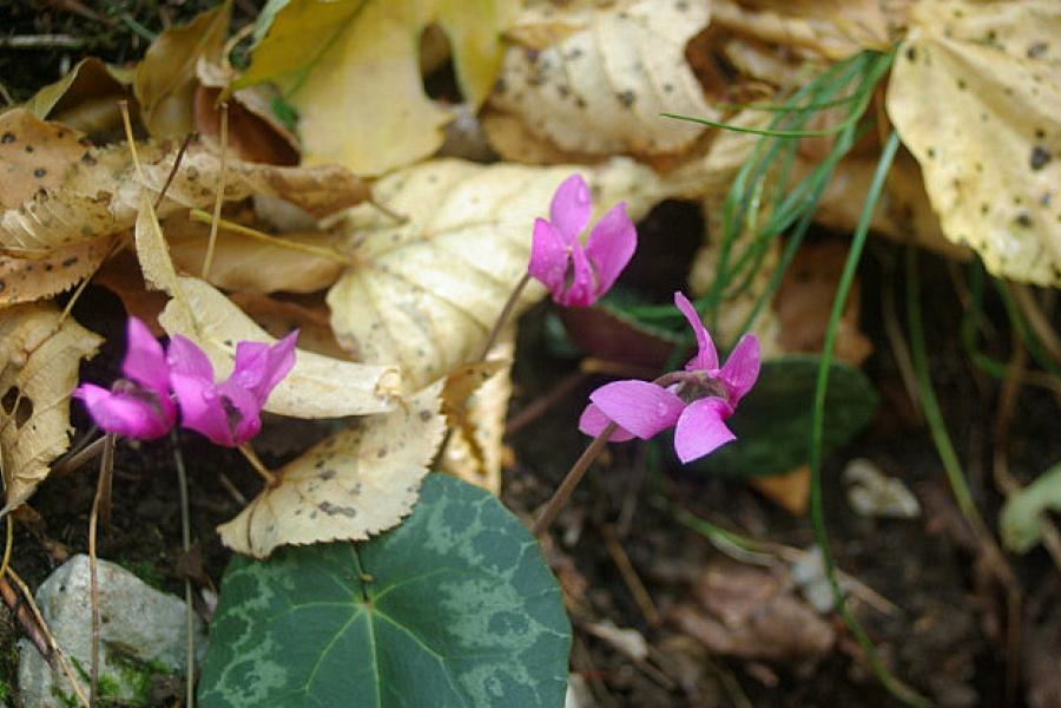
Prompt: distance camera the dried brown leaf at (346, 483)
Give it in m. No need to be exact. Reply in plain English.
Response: Looking through the camera, the dried brown leaf at (346, 483) is about 0.28 metres away.

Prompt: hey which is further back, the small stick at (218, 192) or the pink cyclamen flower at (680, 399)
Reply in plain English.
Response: Of the small stick at (218, 192) and the pink cyclamen flower at (680, 399), the one farther from the camera is the small stick.

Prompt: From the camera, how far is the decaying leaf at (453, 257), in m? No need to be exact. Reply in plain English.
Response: In this image, the depth of the decaying leaf at (453, 257) is roughly 0.31 metres.

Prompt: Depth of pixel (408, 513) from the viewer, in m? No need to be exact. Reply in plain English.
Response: Judging by eye, pixel (408, 513) is 0.27 metres from the camera.

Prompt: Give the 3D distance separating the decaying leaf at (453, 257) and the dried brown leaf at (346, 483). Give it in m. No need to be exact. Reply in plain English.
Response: The dried brown leaf at (346, 483) lies at a distance from the decaying leaf at (453, 257) of about 0.06 metres.

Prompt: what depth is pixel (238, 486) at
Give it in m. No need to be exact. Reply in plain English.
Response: Along the camera's viewing axis, pixel (238, 486) is 0.29 metres out.

